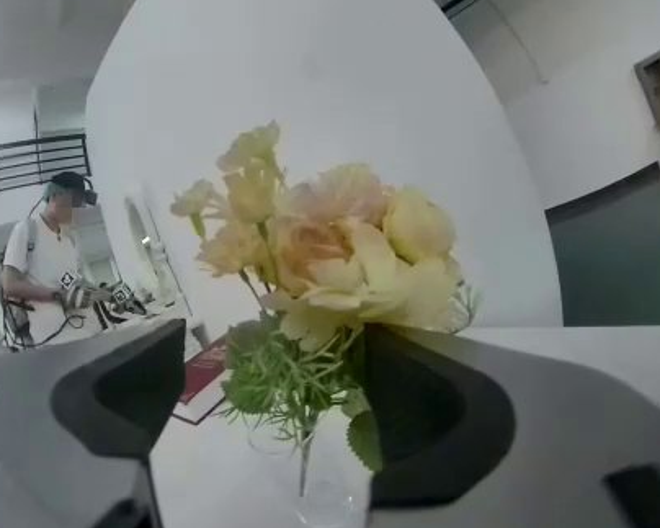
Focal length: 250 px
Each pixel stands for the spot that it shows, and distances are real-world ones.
the point at 128,97–the point at 461,157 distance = 1.702 m
the point at 120,169 or the point at 461,157 nearer camera = The point at 461,157
the point at 110,13 distance to camera = 1.913 m
the point at 71,26 camera distance = 1.539 m
the point at 162,177 distance to camera = 0.909 m
direct distance the point at 120,169–the point at 110,13 = 4.823 m
